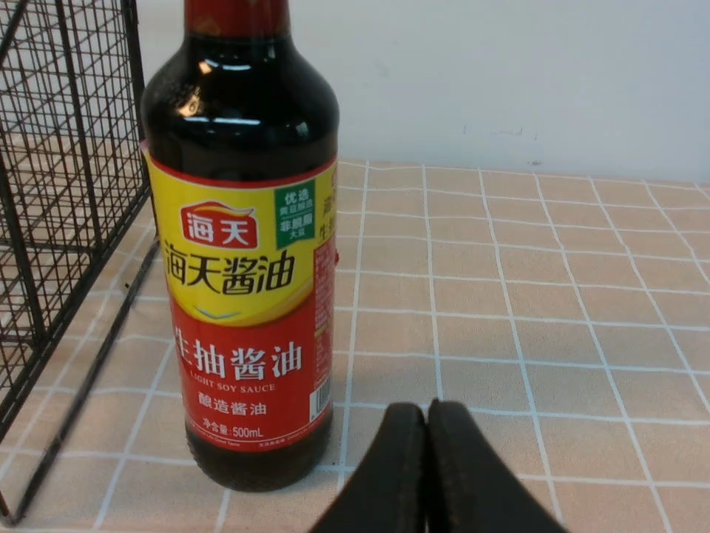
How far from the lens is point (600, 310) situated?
426 mm

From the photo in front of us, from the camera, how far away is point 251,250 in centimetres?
22.0

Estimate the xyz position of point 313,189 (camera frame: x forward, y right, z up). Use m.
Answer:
(0.220, -0.013, 0.025)

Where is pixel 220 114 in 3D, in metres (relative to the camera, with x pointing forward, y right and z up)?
(0.198, -0.038, 0.044)

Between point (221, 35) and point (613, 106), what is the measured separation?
44.9 cm

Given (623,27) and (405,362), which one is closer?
(405,362)

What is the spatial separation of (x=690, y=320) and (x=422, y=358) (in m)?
0.183

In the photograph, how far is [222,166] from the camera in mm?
203

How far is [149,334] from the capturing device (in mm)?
392

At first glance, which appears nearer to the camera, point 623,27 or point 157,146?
point 157,146

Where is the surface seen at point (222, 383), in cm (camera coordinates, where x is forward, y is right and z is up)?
(25.9, -5.0, -4.4)

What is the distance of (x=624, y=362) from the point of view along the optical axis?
0.386 meters

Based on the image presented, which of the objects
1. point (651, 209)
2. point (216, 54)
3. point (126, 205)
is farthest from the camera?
point (651, 209)

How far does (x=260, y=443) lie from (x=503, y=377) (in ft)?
0.505

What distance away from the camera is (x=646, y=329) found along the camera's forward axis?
1.351ft

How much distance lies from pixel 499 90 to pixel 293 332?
385mm

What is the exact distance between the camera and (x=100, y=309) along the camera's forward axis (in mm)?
407

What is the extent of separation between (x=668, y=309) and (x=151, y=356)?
0.323 metres

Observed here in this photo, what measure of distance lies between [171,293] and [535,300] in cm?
26.2

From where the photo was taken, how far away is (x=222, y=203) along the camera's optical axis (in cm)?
20.9

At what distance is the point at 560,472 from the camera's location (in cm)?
31.9

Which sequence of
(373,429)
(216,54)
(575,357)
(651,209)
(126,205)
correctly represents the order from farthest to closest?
1. (651,209)
2. (126,205)
3. (575,357)
4. (373,429)
5. (216,54)
